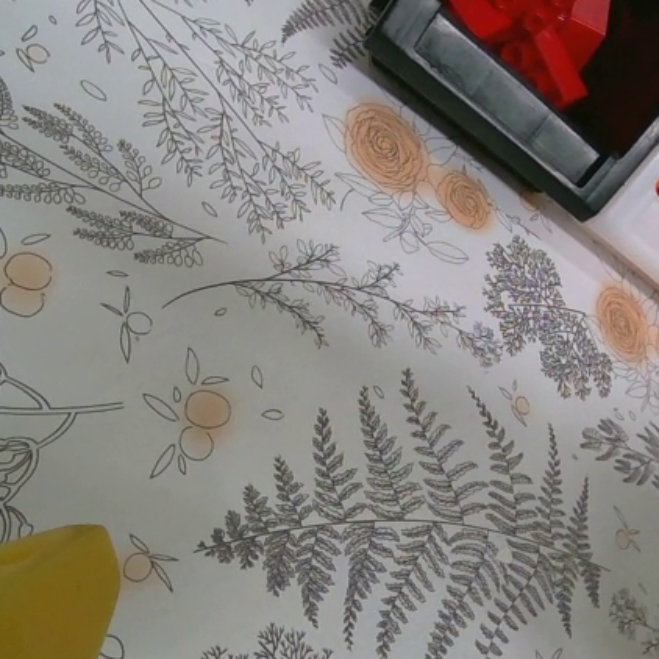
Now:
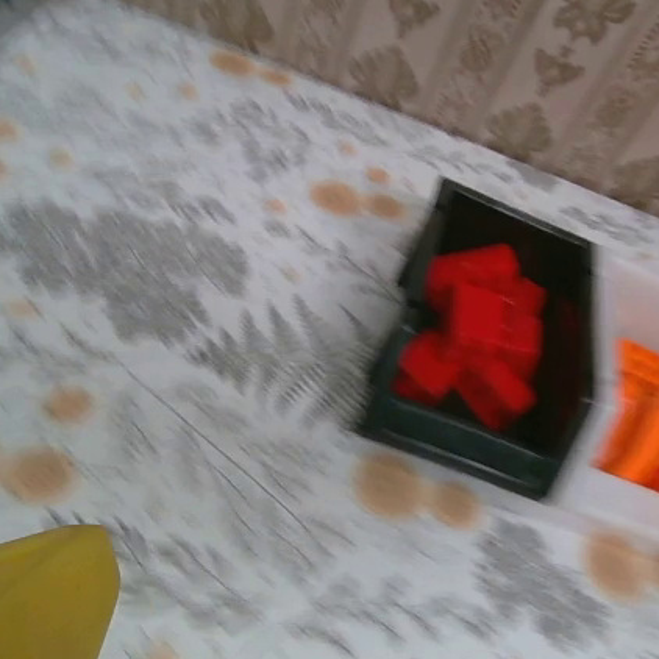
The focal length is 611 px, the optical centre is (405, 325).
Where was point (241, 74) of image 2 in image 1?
out of view
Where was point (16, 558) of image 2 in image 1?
on the gripper
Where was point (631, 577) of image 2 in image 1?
[640, 340]
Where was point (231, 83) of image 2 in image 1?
out of view
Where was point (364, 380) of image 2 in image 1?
[369, 7]
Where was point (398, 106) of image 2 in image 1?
out of view
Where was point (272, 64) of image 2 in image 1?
out of view
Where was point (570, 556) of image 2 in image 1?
[584, 298]
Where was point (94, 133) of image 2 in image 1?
out of view
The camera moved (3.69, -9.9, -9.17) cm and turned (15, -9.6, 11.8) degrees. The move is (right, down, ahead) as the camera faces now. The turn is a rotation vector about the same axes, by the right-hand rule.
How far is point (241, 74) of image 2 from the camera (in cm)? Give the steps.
In image 1: out of view, so can't triangulate
Estimated depth ≈ 54.1 cm
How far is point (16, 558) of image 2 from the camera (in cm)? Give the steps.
In image 1: it moves with the camera, so can't triangulate
Estimated depth ≈ 7.9 cm
